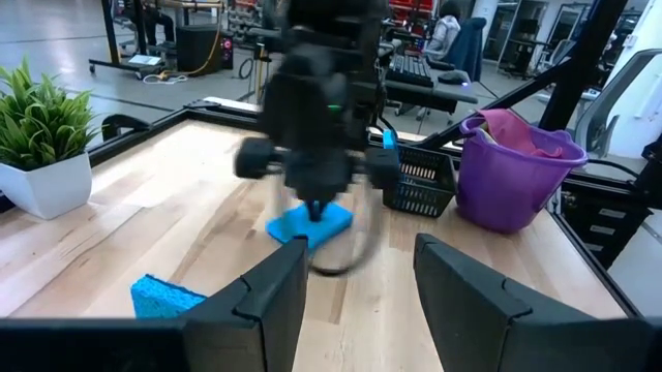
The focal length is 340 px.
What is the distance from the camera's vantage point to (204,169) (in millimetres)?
537

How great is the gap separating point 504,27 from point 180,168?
215.28 inches

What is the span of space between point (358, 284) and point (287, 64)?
0.237 m

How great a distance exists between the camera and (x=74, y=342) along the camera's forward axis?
0.116 feet

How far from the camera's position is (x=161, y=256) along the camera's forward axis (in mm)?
360

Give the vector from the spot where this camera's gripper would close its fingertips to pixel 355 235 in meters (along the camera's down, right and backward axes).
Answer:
(0.041, 0.018, -0.332)

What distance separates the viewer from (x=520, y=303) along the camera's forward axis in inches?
2.48

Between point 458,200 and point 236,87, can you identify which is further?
point 236,87

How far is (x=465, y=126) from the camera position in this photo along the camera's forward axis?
1.548 feet

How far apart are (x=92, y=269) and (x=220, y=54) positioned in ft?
15.869

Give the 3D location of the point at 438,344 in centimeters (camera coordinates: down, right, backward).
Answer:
(4.2, 2.8, -8.9)

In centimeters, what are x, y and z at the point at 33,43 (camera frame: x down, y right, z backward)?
(-184.9, -382.4, -423.2)

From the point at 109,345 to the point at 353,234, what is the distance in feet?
1.353

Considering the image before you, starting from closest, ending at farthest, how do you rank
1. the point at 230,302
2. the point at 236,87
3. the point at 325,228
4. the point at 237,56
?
1. the point at 230,302
2. the point at 325,228
3. the point at 236,87
4. the point at 237,56

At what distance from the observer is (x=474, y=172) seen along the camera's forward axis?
0.470m

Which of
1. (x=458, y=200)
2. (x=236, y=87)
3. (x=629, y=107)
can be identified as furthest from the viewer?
(x=236, y=87)

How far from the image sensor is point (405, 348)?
0.301m

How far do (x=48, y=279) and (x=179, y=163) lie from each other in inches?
10.50

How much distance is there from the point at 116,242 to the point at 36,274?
71 millimetres

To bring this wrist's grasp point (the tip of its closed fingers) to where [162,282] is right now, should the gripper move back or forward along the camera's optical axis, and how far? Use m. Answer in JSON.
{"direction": "forward", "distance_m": 0.139}

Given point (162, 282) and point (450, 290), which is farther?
point (162, 282)

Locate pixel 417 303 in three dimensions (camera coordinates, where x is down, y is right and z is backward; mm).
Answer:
(120, 87, -351)

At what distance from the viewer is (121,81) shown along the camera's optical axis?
3682 mm

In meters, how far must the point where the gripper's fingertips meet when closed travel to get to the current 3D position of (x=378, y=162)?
0.270

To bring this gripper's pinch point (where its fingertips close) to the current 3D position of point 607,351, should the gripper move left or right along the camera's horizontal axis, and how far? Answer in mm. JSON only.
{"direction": "right", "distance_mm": 23}

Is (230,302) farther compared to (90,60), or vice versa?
(90,60)

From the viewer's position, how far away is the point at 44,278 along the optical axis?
0.313m
